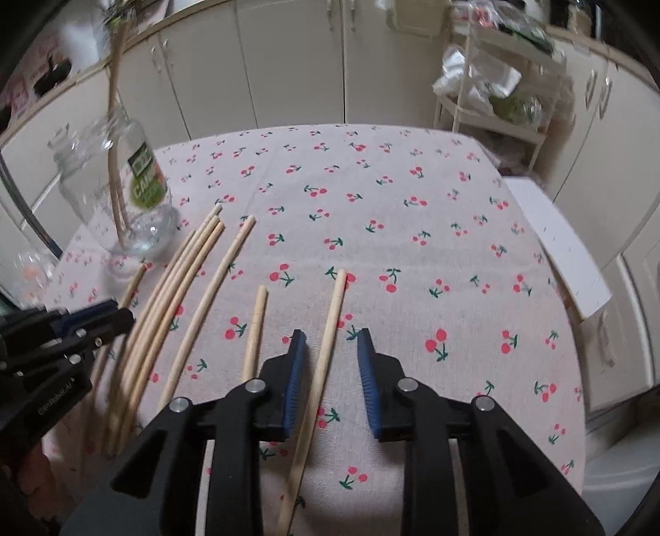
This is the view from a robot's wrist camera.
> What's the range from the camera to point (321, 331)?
approximately 13.4 centimeters
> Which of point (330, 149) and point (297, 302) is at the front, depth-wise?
point (297, 302)
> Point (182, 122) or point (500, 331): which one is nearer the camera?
point (500, 331)
